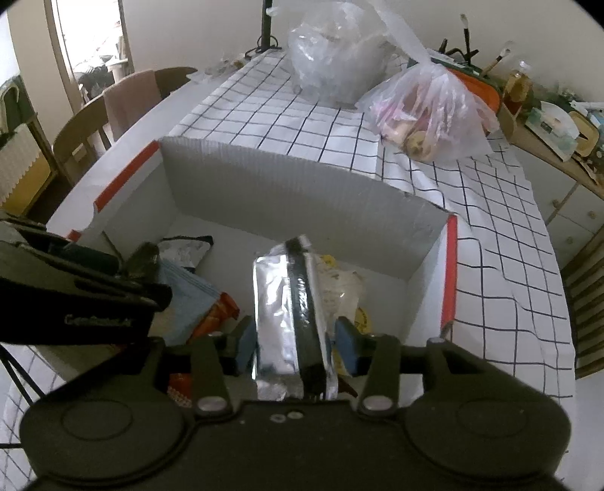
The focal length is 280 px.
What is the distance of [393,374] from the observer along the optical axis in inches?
2.68

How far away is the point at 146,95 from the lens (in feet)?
1.860

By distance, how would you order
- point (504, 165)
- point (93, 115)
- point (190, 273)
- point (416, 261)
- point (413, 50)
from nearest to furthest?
1. point (190, 273)
2. point (416, 261)
3. point (413, 50)
4. point (504, 165)
5. point (93, 115)

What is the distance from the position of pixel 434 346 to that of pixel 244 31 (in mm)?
960

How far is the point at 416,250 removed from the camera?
0.775 feet

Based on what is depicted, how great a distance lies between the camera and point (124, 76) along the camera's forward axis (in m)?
1.997

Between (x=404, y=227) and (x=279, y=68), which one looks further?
(x=279, y=68)

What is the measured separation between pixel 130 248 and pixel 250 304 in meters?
0.131

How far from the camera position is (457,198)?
1.187 feet

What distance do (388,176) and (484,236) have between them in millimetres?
160

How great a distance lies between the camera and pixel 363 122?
44.3cm

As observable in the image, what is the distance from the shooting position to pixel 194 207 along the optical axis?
0.295 m

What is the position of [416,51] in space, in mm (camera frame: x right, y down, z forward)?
(171, -295, 298)

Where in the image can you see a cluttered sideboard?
[551, 125]

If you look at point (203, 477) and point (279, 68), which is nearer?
point (203, 477)

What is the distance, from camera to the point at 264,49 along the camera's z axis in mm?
608

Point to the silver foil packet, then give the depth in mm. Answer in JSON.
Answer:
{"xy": [287, 310], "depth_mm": 137}

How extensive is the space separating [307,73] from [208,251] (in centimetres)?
39.5

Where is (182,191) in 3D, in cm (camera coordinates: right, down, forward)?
(-12.3, -7.0, 27.9)
